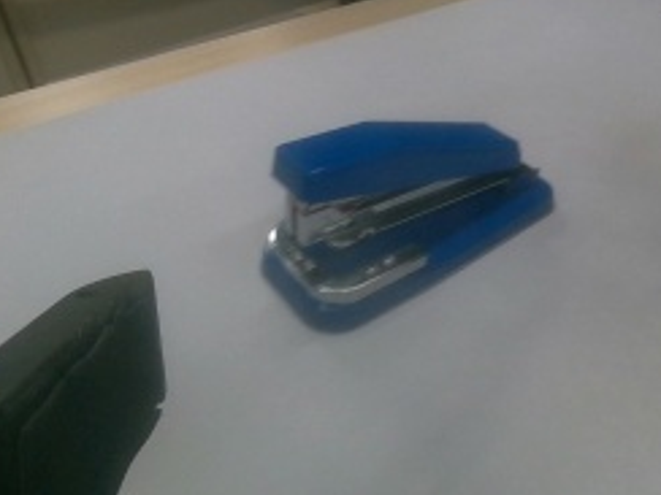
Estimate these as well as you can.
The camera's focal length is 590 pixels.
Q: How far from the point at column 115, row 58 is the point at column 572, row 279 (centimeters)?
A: 146.6
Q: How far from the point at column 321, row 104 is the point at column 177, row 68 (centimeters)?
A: 15.6
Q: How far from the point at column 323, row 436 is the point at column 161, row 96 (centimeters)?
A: 26.0
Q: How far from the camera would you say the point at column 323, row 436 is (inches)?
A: 7.4
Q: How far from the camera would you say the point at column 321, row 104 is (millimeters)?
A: 359
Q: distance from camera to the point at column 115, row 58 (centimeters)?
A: 147.5
